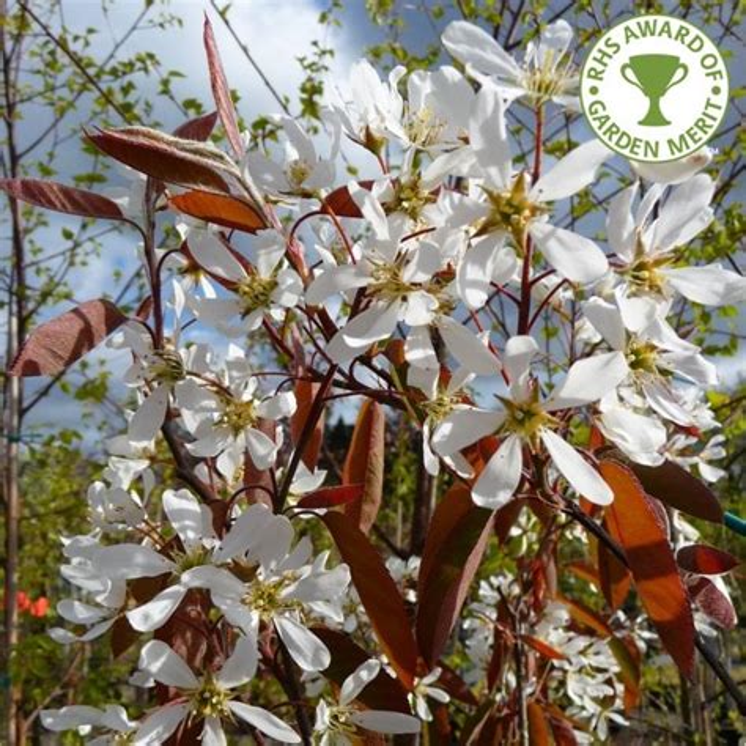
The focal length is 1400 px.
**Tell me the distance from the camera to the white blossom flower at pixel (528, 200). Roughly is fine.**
Approximately 268 millimeters.

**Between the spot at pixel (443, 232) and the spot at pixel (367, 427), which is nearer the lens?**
The spot at pixel (443, 232).

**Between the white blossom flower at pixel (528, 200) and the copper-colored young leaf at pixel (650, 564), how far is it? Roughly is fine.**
Approximately 79 millimeters.

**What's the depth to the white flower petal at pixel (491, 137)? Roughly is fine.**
Approximately 257 millimeters.

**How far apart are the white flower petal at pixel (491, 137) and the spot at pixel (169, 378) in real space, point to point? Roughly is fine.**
Approximately 95 millimeters.

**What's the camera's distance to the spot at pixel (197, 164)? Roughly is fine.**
Approximately 281 millimeters.

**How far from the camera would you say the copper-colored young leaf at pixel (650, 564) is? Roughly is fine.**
Approximately 285 millimeters.

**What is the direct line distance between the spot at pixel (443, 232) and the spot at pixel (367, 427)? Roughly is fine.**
Approximately 82 millimeters.

